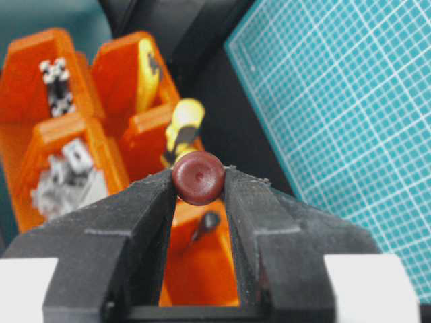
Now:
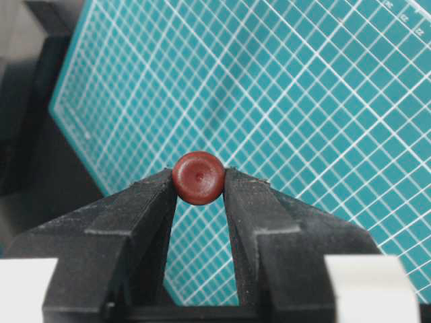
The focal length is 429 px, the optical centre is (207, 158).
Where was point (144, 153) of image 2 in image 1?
[296, 86]
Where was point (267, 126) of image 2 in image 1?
[395, 80]
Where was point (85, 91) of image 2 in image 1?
[259, 37]
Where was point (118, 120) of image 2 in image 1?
[281, 60]
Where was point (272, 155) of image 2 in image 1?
[394, 100]
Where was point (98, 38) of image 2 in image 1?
[280, 0]
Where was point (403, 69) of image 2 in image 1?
out of view
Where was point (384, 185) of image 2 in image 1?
out of view
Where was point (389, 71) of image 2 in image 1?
out of view
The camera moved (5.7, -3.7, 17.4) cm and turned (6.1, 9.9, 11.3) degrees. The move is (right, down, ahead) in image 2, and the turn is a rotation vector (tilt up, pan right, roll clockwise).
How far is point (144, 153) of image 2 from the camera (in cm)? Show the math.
Same point in image 1: (296, 86)
Lens distortion: small
With the camera's turn undone = (296, 86) rotated by (-6.1, -9.9, -11.3) degrees = (210, 125)
Shift in x = 210 - 144 = 66 px
Pixels from centre = 210 - 207 = 3 px
Depth = (focal length · move right - pixels from centre · move ahead) / shift = (429 · 5.7 - 3 · 17.4) / 66 = (2445.3 - 52.2) / 66 = 2393.1 / 66 = 36.3 cm
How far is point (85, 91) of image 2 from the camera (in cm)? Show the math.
Same point in image 1: (259, 37)
Lens distortion: small
With the camera's turn undone = (259, 37) rotated by (-6.1, -9.9, -11.3) degrees = (165, 85)
Shift in x = 165 - 85 = 80 px
Pixels from centre = 165 - 207 = -42 px
Depth = (focal length · move right - pixels from centre · move ahead) / shift = (429 · 5.7 - (-42) · 17.4) / 80 = (2445.3 - (-730.8)) / 80 = 3176.1 / 80 = 39.7 cm
